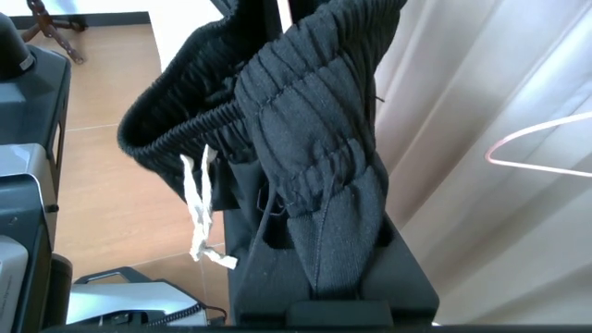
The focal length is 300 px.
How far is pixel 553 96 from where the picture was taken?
0.57m

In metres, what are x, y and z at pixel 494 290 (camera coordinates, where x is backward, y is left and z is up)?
(-0.852, -0.582, -0.362)

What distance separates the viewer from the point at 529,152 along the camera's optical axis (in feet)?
2.09

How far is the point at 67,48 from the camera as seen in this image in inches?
67.91

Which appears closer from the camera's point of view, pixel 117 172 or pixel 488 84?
pixel 488 84

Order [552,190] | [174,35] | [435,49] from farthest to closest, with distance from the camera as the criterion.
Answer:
1. [174,35]
2. [435,49]
3. [552,190]

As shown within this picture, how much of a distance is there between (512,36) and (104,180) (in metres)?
1.53

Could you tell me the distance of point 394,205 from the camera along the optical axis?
121.8 cm

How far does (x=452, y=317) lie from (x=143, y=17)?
98.27 inches

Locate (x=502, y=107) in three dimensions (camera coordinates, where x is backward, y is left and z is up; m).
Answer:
(-0.673, -0.478, 0.137)

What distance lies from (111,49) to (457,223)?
7.270ft

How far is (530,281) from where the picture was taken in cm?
73.6

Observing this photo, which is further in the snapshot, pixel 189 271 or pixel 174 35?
pixel 174 35

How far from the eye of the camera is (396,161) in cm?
113.3

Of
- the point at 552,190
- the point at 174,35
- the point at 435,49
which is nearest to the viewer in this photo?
the point at 552,190

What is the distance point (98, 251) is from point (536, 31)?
4.813ft

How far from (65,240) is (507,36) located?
1.54m

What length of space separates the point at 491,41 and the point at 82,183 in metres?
1.56

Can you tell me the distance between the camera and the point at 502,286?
2.697ft

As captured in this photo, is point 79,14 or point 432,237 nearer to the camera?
point 432,237

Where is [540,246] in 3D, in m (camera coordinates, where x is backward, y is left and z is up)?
(-0.687, -0.578, -0.187)

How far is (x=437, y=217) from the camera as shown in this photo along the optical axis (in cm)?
99.2

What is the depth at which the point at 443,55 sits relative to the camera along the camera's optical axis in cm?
79.1
